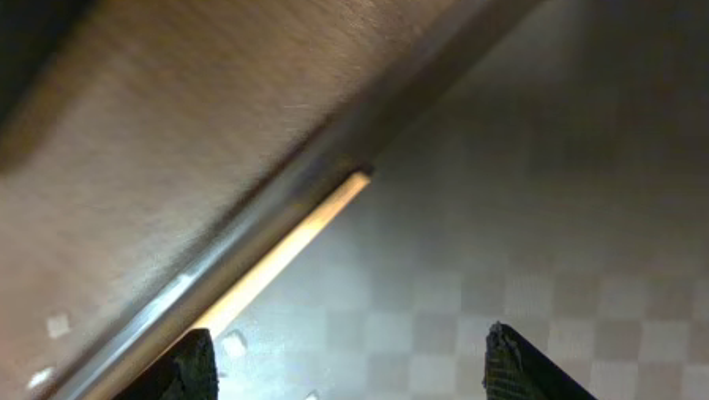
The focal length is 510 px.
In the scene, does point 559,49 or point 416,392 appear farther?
point 416,392

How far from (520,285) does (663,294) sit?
39 millimetres

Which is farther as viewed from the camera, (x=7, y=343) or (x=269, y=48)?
(x=7, y=343)

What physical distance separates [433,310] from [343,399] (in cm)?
3.8

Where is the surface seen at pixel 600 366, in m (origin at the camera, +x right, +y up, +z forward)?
(0.069, -0.046, 0.145)

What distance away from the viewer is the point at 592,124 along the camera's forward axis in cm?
13.1

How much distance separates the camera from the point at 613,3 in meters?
0.124

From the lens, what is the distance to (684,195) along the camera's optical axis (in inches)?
5.25

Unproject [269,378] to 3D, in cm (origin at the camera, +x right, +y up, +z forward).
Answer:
(-2.5, -5.2, 15.1)

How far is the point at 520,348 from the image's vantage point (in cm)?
8.9

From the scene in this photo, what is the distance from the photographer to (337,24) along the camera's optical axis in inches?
5.16

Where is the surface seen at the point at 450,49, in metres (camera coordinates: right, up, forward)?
(0.024, 0.038, 0.128)

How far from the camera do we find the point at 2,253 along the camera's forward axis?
0.489 feet

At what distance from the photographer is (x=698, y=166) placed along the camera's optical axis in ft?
0.432

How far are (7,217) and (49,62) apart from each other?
4.7cm

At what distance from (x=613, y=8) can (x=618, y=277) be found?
0.070 m

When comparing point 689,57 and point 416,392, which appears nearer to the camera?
point 689,57

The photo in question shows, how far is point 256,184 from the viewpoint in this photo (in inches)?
5.56

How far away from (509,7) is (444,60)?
0.020m

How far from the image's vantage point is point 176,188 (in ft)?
0.469

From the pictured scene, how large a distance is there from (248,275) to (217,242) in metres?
0.013
